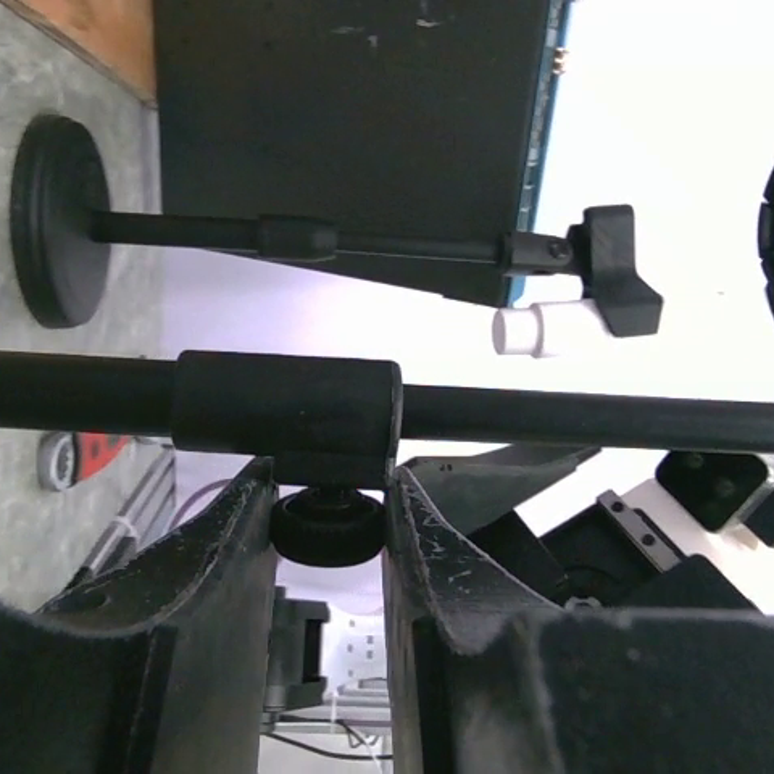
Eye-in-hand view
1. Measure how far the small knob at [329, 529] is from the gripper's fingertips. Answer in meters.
0.025 m
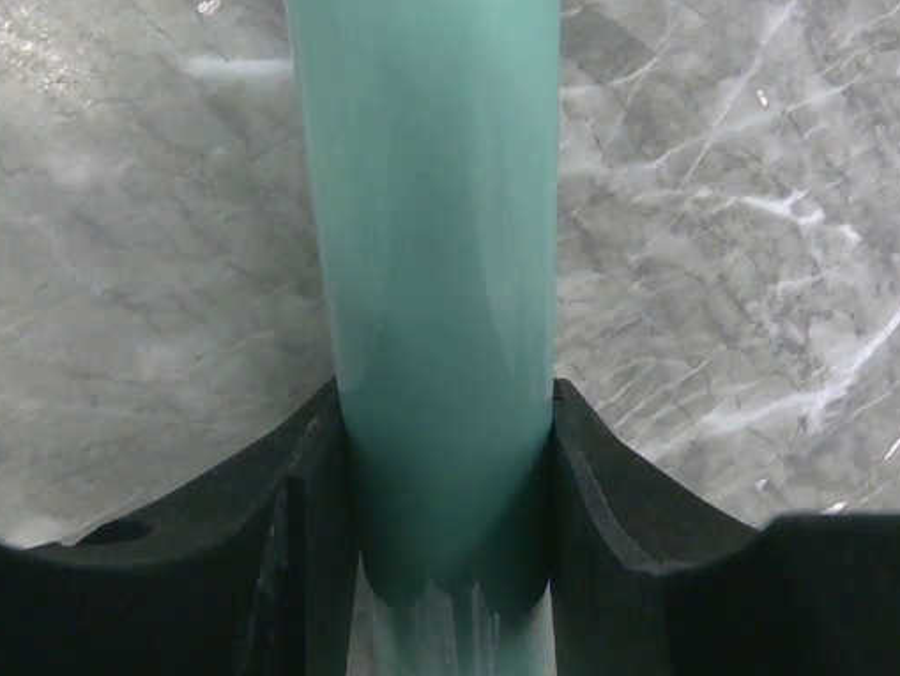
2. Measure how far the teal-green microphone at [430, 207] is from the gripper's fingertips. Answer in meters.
0.061 m
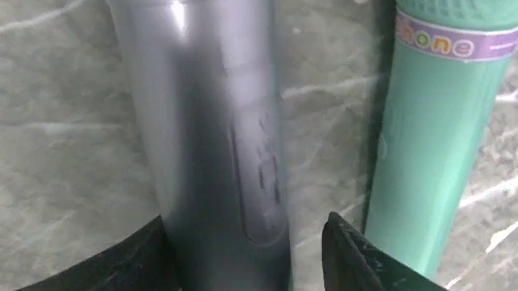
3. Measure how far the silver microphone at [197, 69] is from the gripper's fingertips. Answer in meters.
0.067 m
